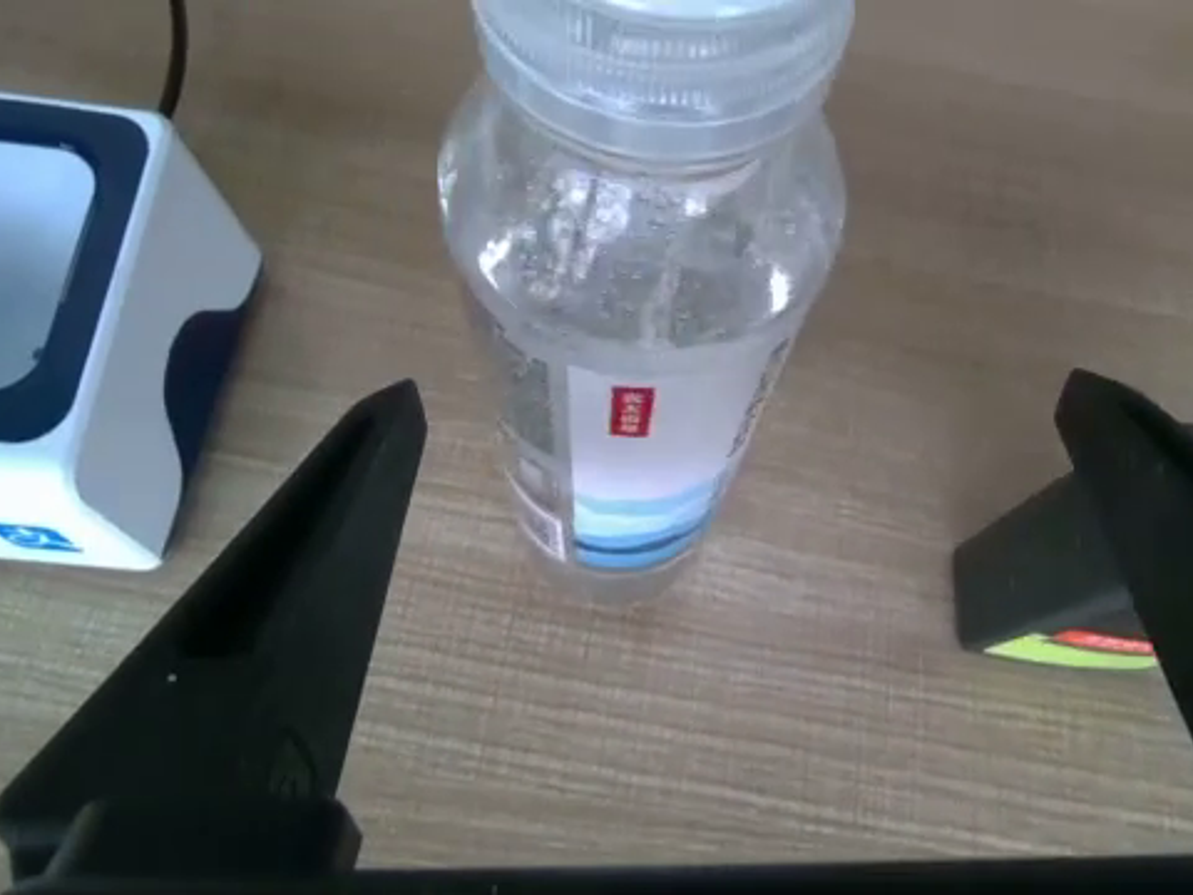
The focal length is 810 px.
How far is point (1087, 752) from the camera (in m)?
0.25
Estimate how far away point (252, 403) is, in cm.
25.4
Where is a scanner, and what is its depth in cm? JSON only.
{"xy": [118, 461], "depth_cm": 20.2}
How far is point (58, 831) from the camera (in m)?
0.06
